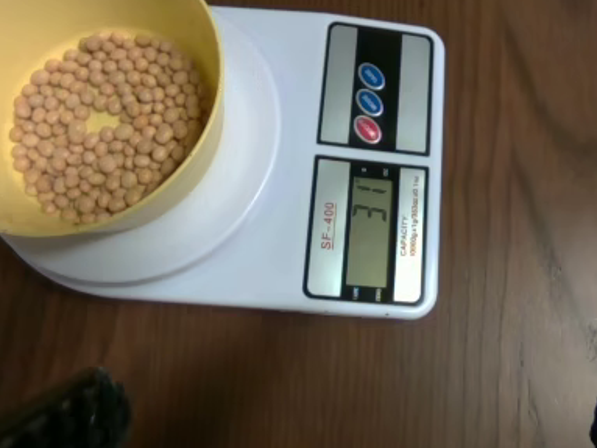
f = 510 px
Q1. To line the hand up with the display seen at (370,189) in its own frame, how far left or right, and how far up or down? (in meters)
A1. right by 0.003 meters and down by 0.021 meters

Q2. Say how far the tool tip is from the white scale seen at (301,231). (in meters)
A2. 0.147 meters

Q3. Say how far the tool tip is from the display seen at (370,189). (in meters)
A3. 0.157 meters

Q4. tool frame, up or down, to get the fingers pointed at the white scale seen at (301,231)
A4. down

